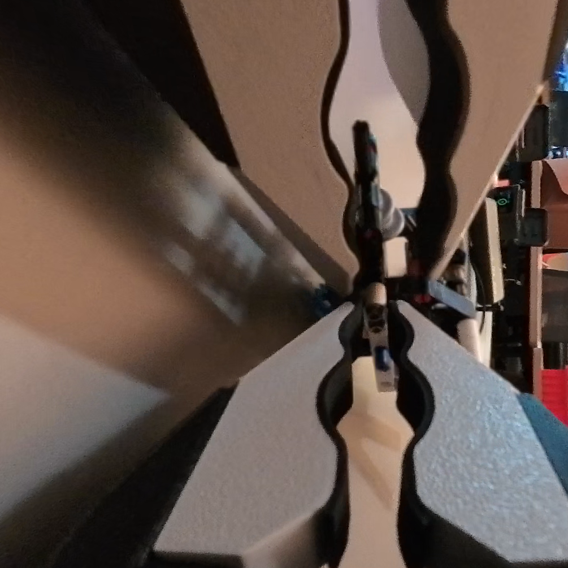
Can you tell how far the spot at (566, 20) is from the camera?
It's about 88 millimeters away.
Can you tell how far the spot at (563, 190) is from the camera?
It's about 1971 millimeters away.
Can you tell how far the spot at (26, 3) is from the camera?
It's about 105 millimeters away.
